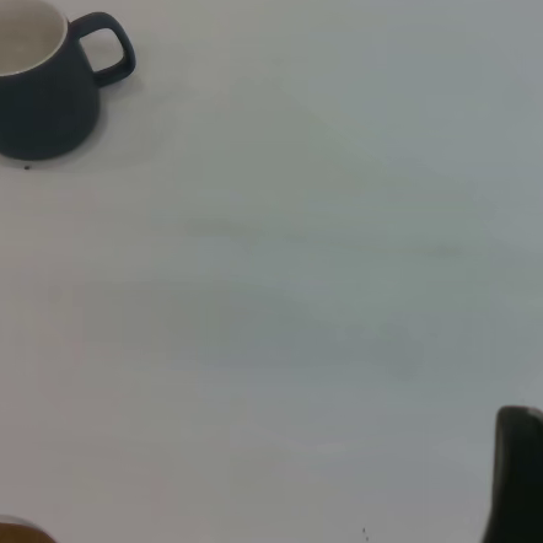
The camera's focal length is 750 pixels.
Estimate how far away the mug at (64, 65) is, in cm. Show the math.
Real size: about 9.7 cm
Edges: (64, 16), (64, 152)
Size in the image = 152 - 16 = 136 px
Distance = focal length * real size / size in the image = 750 * 9.7 / 136 = 53.5 cm
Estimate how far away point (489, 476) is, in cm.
45.7
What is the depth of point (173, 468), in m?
0.442
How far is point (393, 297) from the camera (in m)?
0.512
